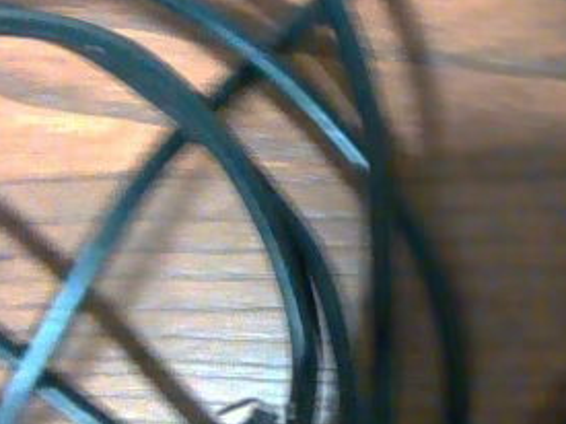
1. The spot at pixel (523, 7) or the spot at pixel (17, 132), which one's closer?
spot at pixel (523, 7)
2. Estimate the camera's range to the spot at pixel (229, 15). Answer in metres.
0.135
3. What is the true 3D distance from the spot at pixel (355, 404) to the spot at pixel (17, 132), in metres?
0.088
